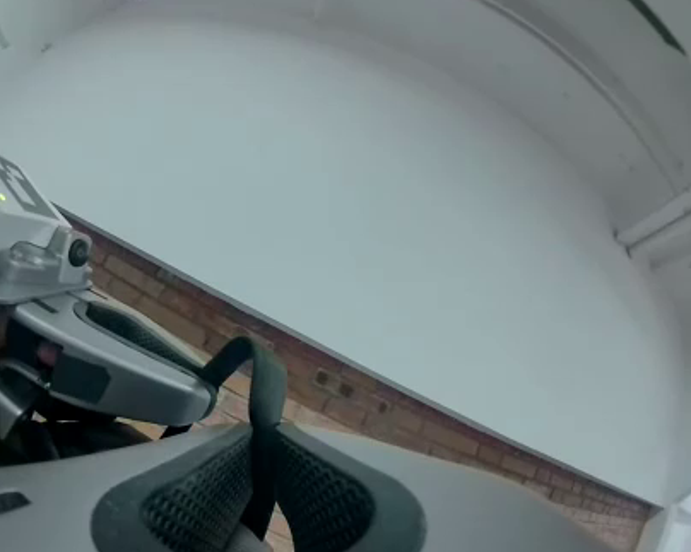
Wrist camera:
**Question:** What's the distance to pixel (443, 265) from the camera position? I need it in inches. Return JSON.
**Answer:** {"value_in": 29.6}

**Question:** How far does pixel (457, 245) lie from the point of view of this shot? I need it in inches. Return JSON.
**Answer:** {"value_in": 31.4}

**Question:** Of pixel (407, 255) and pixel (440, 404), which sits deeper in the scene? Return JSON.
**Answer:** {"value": "pixel (407, 255)"}

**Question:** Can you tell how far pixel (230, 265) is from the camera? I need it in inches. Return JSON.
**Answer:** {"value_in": 22.2}

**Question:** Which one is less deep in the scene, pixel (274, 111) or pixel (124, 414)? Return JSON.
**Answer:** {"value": "pixel (124, 414)"}

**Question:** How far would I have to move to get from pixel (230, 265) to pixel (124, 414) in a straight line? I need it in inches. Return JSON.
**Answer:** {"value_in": 20.5}

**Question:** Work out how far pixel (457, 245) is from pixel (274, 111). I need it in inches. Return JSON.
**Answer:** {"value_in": 28.7}

